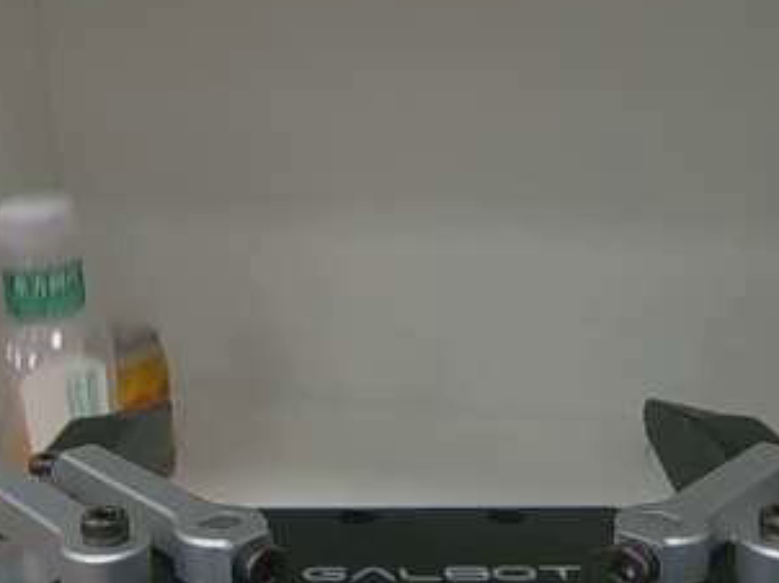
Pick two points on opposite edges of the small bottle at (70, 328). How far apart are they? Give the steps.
True span ≈ 5.2 cm
Edges: (3, 328), (107, 328)
Apparent span = 107 − 3 = 104 px
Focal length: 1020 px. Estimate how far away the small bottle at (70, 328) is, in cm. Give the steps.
Distance from the camera = focal length × true span / apparent span = 1020 × 5.2 / 104 = 51.0 cm
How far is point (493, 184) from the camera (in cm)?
67.0
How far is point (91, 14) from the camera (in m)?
0.699
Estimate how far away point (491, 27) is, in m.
0.643
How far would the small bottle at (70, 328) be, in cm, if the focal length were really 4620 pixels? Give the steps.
Distance from the camera = focal length × true span / apparent span = 4620 × 5.2 / 104 = 231.0 cm
